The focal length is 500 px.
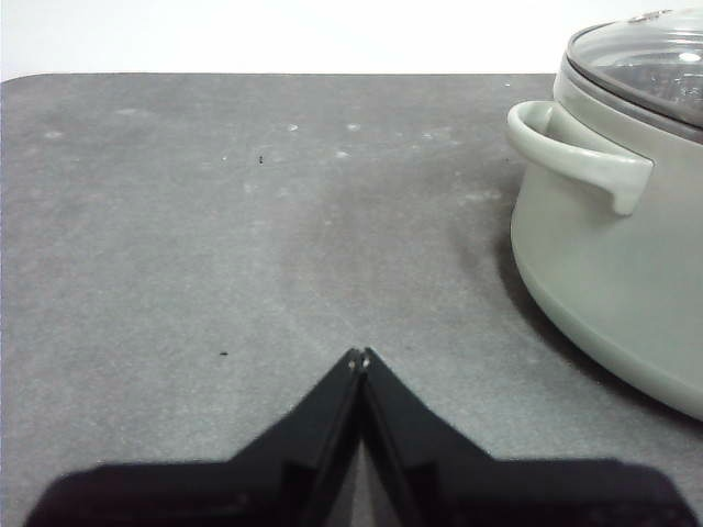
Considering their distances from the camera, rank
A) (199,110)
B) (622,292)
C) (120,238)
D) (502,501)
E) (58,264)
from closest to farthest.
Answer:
(502,501)
(622,292)
(58,264)
(120,238)
(199,110)

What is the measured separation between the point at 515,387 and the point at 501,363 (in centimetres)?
1.6

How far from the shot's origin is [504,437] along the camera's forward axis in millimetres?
228

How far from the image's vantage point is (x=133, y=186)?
41.5cm

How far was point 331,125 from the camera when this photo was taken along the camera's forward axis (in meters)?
0.540

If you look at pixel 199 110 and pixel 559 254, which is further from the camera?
pixel 199 110

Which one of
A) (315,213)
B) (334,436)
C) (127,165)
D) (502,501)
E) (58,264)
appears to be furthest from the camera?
(127,165)

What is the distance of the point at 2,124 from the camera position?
52.2 cm

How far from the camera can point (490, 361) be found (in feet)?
0.871

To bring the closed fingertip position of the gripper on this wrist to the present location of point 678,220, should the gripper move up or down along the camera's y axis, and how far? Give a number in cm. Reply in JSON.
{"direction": "up", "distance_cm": 4.4}

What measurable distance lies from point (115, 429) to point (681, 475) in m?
0.249

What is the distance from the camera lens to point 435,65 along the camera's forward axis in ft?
2.339

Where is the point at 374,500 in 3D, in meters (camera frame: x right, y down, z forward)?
(0.003, 0.051, 0.107)

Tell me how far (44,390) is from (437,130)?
429 millimetres

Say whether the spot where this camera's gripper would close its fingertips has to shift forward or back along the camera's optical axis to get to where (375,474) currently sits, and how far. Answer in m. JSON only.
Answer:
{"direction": "back", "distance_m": 0.030}

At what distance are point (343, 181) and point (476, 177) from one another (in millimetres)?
119

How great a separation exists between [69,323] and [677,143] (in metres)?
0.305

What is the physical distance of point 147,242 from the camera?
34.9 centimetres

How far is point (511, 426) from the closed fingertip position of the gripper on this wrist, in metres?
0.132

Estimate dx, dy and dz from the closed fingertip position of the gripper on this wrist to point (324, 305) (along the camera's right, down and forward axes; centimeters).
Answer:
(-2.1, -0.2, 16.7)

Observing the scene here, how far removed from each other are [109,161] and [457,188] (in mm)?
311

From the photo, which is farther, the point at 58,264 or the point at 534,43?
the point at 534,43

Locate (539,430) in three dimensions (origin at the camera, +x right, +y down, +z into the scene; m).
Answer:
(0.083, 0.077, 0.231)

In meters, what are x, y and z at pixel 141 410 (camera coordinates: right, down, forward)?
(-0.102, 0.069, 0.235)

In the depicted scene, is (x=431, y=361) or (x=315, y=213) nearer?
(x=431, y=361)

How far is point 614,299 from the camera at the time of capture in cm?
22.3

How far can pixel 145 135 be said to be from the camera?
0.504 meters
